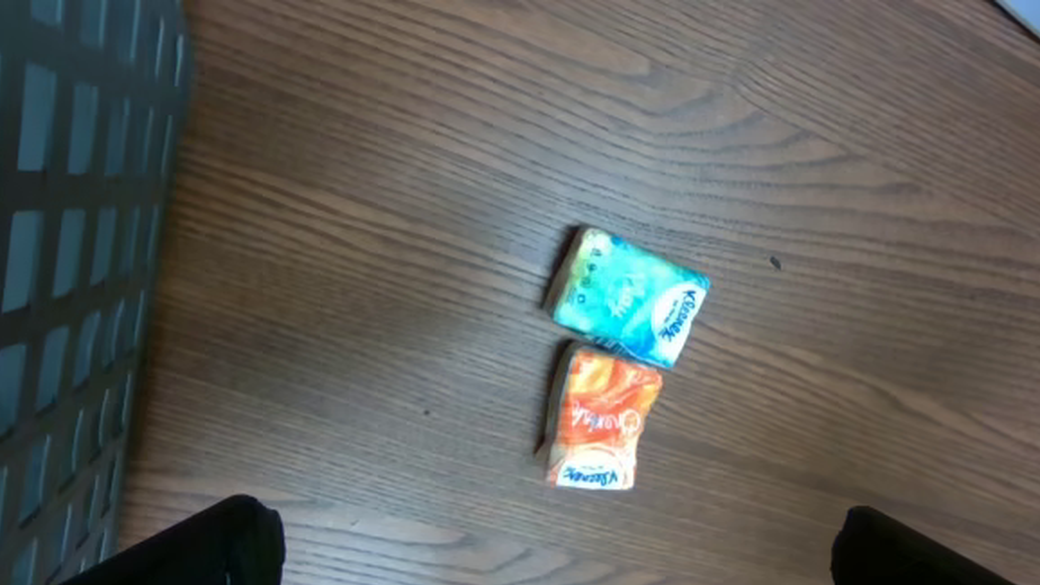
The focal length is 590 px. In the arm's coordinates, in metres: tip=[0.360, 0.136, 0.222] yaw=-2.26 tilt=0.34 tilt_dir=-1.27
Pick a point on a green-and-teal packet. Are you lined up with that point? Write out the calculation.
Green-and-teal packet: at (625, 297)
Going straight down, the gripper lands at: (470, 316)
Gap right in the image ~ 0.077 m
Gap up in the image ~ 0.013 m
Image right, in the arm's axes = (cos(yaw), sin(yaw)) = (cos(-2.26), sin(-2.26)) = (-0.636, -0.772)
Image up, in the arm's axes = (-sin(yaw), cos(yaw)) = (0.772, -0.636)
Move = gap right * image right + gap up * image up = 0.077 * (-0.636, -0.772) + 0.013 * (0.772, -0.636) = (-0.039, -0.068) m
Goal = tip + move = (0.360, 0.136) + (-0.039, -0.068) = (0.321, 0.068) m
Distance to move = sqrt((-0.039)**2 + (-0.068)**2) = 0.078 m
Lined up (within 0.02 m)? 0.078 >= 0.02, so no
